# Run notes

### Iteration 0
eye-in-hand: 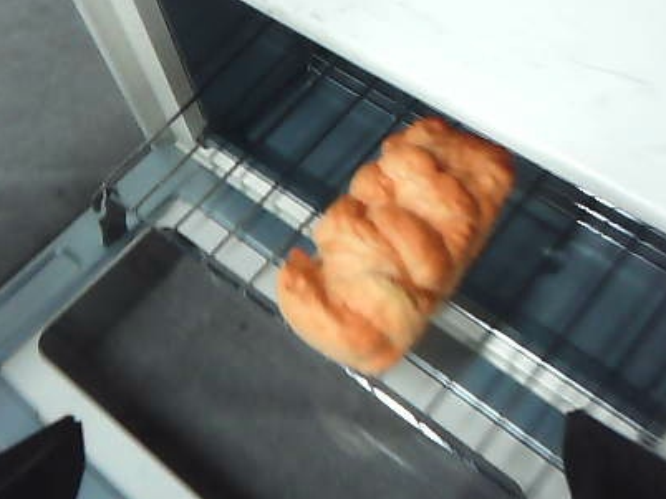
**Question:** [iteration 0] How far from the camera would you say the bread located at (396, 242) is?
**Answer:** Estimated at 265 mm.

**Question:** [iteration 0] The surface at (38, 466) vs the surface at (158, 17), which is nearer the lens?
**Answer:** Going with the surface at (38, 466).


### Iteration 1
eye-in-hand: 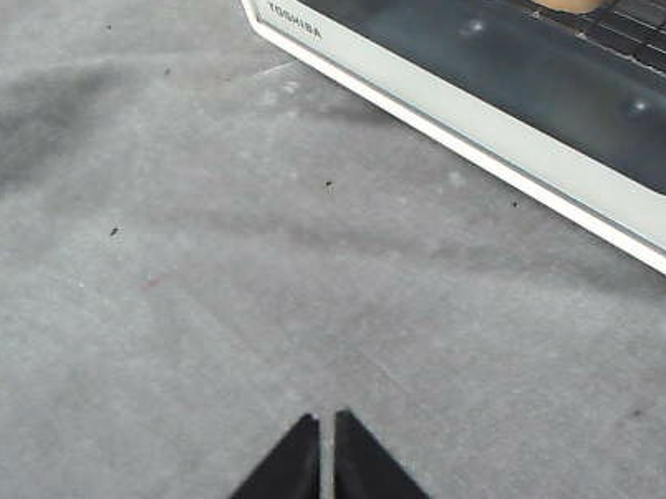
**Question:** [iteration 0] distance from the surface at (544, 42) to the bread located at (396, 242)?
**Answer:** Roughly 92 mm in a straight line.

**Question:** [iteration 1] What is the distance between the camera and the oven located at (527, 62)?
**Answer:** About 394 mm.

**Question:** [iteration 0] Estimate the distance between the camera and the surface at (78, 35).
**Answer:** Roughly 496 mm from the viewpoint.

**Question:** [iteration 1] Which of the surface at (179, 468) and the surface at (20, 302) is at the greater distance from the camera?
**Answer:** The surface at (20, 302) is more distant.

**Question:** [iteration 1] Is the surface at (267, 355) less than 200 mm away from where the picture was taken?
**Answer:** no

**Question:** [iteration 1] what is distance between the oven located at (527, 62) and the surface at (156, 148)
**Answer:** The distance is about 215 mm.

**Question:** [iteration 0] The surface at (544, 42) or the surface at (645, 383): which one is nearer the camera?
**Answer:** Looks like the surface at (544, 42).

